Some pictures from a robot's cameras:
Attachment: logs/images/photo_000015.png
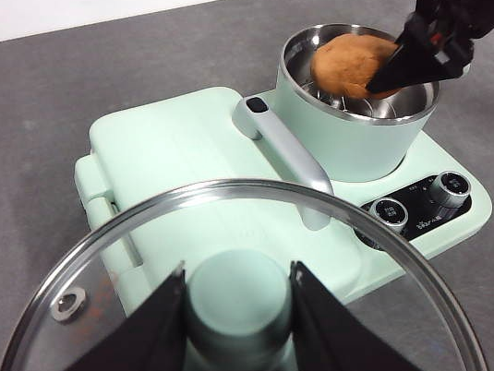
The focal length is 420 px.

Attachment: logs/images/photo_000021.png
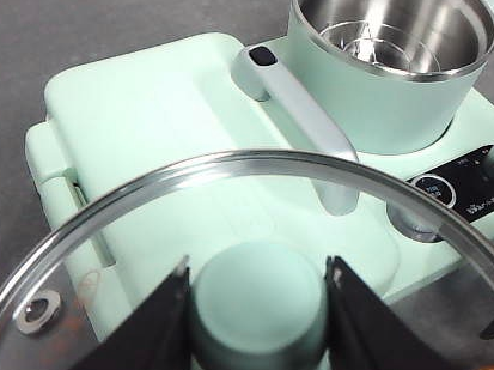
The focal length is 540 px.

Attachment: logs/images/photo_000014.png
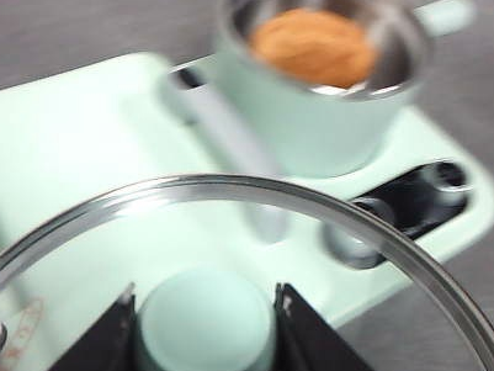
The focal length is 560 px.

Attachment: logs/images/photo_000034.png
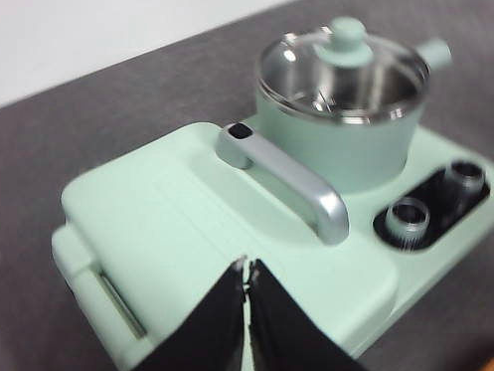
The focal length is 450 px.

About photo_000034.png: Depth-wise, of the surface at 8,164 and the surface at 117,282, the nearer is the surface at 117,282.
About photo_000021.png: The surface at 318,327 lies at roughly 10.9 cm from the camera.
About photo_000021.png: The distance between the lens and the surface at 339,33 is 46.5 cm.
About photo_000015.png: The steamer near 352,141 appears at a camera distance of 38.3 cm.
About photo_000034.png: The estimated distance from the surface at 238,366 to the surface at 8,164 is 53.3 cm.
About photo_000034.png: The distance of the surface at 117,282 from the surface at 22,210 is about 22.9 cm.
